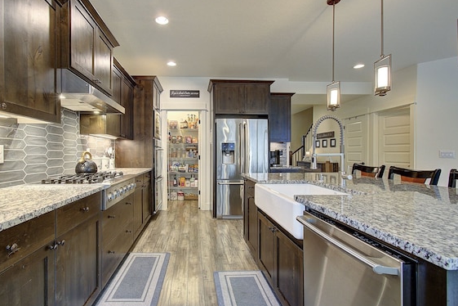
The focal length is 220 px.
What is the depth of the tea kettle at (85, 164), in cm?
229.1
